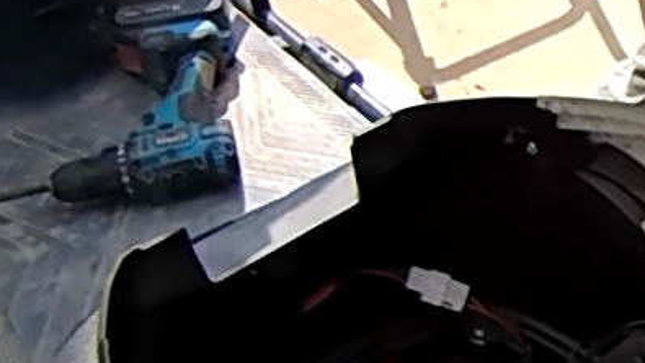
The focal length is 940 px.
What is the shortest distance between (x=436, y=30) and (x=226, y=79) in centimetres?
67.3

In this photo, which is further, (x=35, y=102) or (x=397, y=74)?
(x=397, y=74)

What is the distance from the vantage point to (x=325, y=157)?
884 mm

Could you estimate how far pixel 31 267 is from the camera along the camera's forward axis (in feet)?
2.719

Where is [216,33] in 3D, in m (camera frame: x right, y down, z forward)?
(-0.106, -0.148, 0.946)

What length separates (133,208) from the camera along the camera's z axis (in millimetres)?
860

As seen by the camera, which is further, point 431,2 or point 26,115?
point 431,2

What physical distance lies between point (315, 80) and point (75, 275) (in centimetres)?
31.7

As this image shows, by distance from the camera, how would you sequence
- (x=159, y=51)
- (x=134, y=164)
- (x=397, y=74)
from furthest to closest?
(x=397, y=74)
(x=159, y=51)
(x=134, y=164)

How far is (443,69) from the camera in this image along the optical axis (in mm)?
1507

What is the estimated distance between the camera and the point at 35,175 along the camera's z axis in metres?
0.904

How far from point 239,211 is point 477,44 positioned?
2.654 feet

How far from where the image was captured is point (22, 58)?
0.971 m

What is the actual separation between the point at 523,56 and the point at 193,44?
0.744m

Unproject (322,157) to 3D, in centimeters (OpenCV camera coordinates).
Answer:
(0.0, -2.2, 88.2)

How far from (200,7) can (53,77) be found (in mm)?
173

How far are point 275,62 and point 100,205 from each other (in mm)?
250

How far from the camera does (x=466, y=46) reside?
153.5 centimetres

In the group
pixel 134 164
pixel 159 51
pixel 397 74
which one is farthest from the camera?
pixel 397 74

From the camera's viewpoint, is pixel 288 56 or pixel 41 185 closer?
pixel 41 185

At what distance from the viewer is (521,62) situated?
59.63 inches

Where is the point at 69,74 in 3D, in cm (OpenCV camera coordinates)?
(-26.2, -11.1, 98.9)

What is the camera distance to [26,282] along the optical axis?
816mm
